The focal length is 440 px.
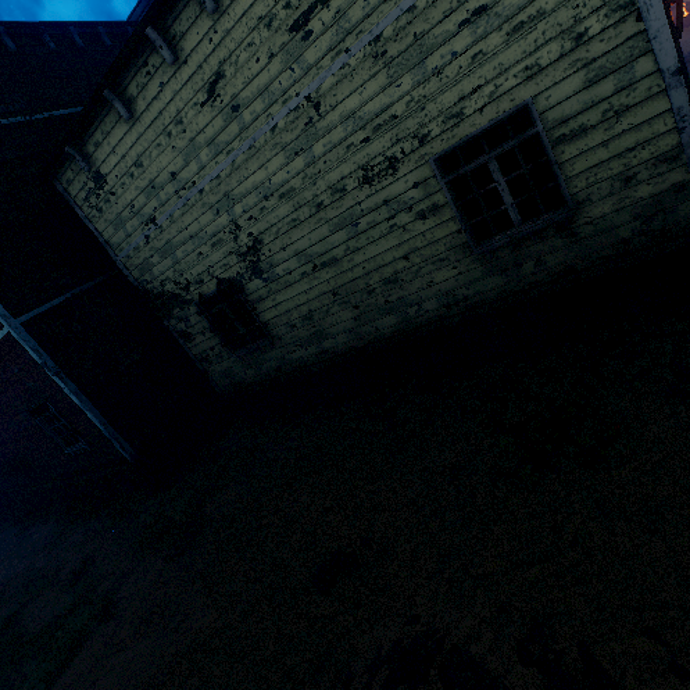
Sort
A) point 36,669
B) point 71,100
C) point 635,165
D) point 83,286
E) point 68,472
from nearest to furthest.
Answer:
point 635,165
point 36,669
point 83,286
point 71,100
point 68,472

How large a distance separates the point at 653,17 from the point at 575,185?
5.60ft

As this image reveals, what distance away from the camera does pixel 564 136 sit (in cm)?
554

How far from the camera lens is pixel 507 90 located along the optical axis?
18.2ft

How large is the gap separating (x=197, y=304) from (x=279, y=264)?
2.63m

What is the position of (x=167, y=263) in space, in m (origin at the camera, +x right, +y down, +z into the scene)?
(-3.81, -1.73, 9.57)

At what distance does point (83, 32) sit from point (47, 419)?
35.9ft

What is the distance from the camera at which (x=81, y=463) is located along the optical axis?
12.1 meters

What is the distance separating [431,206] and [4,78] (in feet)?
36.9

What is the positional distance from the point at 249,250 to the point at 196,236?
4.04 feet

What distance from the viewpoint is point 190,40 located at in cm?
682

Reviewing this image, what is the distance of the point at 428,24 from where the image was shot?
5.52 m

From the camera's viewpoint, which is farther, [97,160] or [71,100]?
[71,100]

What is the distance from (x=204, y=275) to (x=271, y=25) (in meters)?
4.64

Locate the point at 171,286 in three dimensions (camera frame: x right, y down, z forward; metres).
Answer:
(-3.86, -1.27, 9.89)

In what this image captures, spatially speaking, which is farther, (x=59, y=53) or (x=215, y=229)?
(x=59, y=53)

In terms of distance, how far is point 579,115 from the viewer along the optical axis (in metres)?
5.39

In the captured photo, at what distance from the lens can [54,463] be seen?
1295cm

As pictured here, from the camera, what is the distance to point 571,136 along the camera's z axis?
551 centimetres

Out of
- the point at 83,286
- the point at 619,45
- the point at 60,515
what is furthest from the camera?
the point at 60,515

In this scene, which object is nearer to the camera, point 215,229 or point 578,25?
point 578,25

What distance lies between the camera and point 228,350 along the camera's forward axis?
10214 mm

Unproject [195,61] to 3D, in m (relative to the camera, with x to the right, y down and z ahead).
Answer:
(-2.30, -4.31, 6.96)
